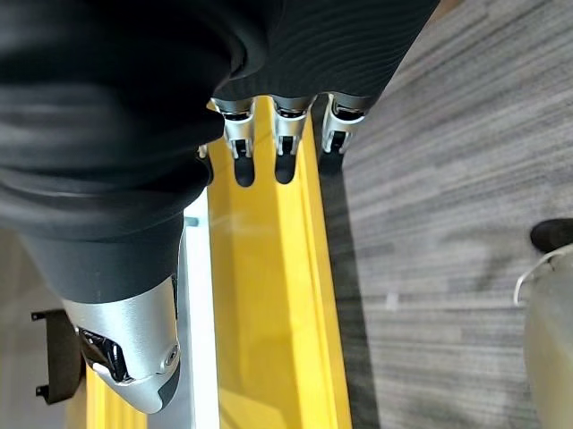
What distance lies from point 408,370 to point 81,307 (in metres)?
0.676

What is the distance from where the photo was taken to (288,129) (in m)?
0.158

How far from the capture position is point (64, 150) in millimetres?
48

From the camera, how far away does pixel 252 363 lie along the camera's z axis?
66.8 centimetres

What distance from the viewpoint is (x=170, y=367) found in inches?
3.85

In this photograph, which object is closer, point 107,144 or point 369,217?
point 107,144

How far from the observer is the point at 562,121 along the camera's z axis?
448 mm

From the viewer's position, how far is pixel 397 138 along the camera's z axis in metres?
0.636

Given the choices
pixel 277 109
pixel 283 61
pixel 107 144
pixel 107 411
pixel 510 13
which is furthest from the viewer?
pixel 510 13

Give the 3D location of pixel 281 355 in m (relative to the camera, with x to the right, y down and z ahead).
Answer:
(0.017, 0.270, 0.599)

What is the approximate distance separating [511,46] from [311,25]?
2.171ft

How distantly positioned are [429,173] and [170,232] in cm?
63.0

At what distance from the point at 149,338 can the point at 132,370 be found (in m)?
0.013

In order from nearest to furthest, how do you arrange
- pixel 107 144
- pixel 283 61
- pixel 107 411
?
pixel 107 144, pixel 283 61, pixel 107 411

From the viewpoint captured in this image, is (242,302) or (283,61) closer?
(283,61)

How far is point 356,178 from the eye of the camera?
703mm

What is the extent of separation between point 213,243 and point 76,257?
776 mm

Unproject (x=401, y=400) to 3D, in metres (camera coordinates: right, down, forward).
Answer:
(0.271, 0.366, 0.599)

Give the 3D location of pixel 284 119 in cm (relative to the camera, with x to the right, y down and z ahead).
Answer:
(0.6, -5.9, 15.2)

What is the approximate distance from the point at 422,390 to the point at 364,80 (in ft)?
2.180

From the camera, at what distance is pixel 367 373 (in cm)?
65.7

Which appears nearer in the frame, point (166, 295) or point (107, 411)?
point (166, 295)

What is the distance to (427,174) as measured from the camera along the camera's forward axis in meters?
0.587
